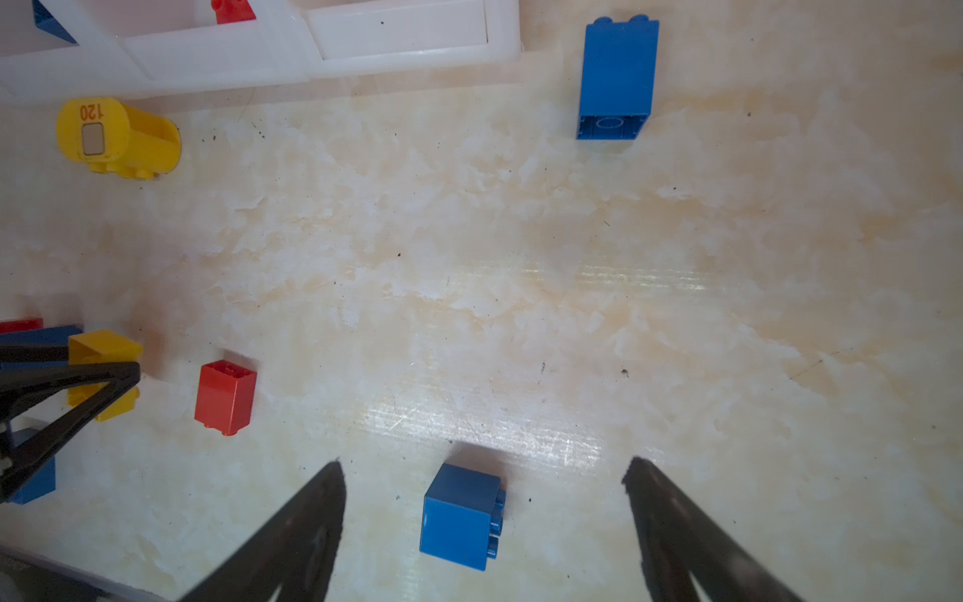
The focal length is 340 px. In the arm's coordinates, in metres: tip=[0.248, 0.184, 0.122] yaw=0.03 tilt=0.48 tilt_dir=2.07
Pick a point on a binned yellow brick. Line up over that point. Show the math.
Binned yellow brick: pixel (102, 345)
Spot straight below the gripper: (524, 369)
Error right in the image ≈ -0.280 m
Error up in the image ≈ 0.007 m
Image right, in the arm's axes = (cos(yaw), sin(yaw)) = (cos(0.03), sin(0.03)) = (1.000, 0.030)
Image up, in the arm's axes = (-sin(yaw), cos(yaw)) = (-0.030, 1.000)
Move = error right × image right + error up × image up = -0.280 × (1.000, 0.030) + 0.007 × (-0.030, 1.000) = (-0.280, -0.001) m
Goal = tip + move = (0.248, 0.184) + (-0.280, -0.001) = (-0.032, 0.183) m
Length of the move = √((-0.280)² + (-0.001)²) = 0.280 m
Already lined up (within 0.02 m)? 0.280 ≥ 0.02, so no
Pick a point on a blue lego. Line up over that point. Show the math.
Blue lego: pixel (620, 44)
Spot straight below the gripper: (524, 369)
Error right in the image ≈ 0.046 m
Error up in the image ≈ 0.151 m
Image right, in the arm's axes = (cos(yaw), sin(yaw)) = (cos(0.03), sin(0.03)) = (1.000, 0.030)
Image up, in the arm's axes = (-sin(yaw), cos(yaw)) = (-0.030, 1.000)
Move = error right × image right + error up × image up = 0.046 × (1.000, 0.030) + 0.151 × (-0.030, 1.000) = (0.041, 0.152) m
Goal = tip + move = (0.248, 0.184) + (0.041, 0.152) = (0.289, 0.336) m
Length of the move = √(0.041² + 0.152²) = 0.157 m
Already lined up (within 0.02 m)? 0.157 ≥ 0.02, so no
